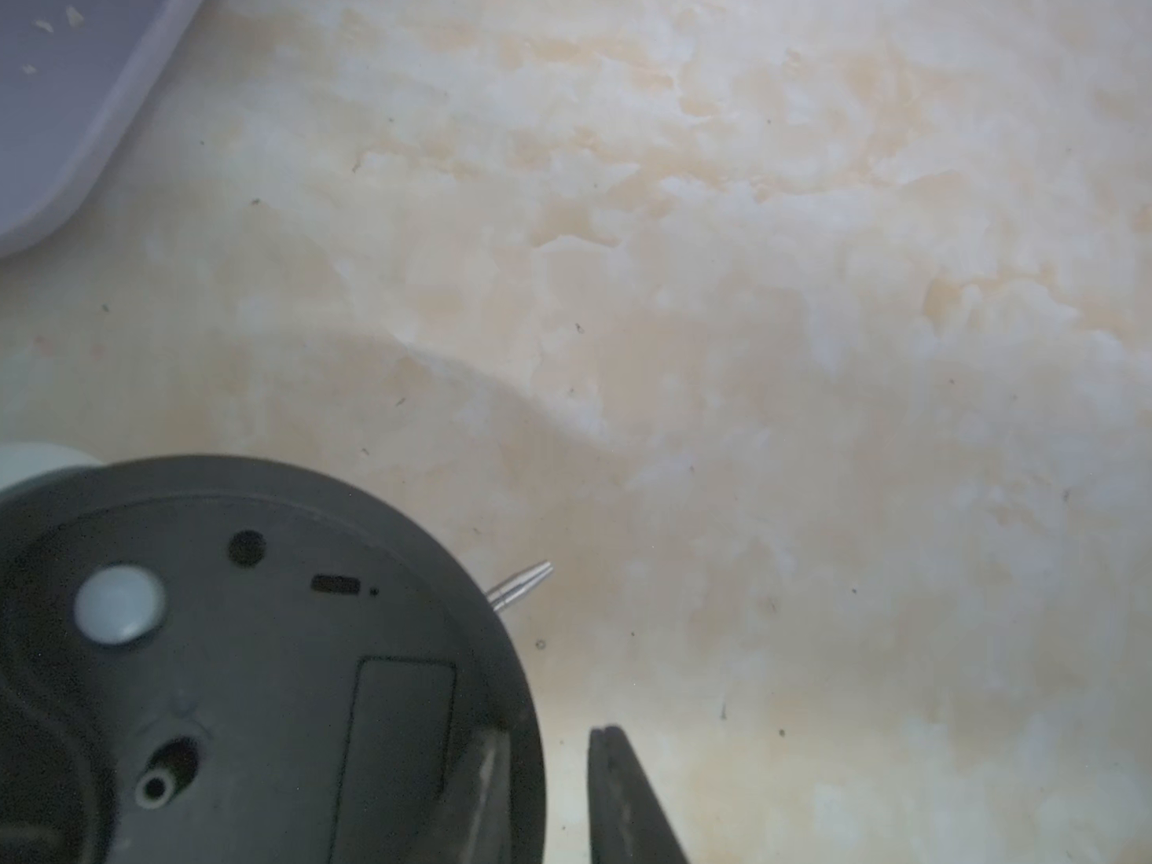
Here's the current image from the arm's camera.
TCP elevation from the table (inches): 2
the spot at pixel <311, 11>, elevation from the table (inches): 0
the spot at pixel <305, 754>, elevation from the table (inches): 2
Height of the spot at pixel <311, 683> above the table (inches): 2
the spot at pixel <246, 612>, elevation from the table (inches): 2
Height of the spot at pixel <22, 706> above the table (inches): 2
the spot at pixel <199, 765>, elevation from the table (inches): 2
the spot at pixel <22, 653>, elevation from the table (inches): 2
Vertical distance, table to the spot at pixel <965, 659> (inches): 0
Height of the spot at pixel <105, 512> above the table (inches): 2
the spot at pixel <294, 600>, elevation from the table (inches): 2
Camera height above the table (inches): 6
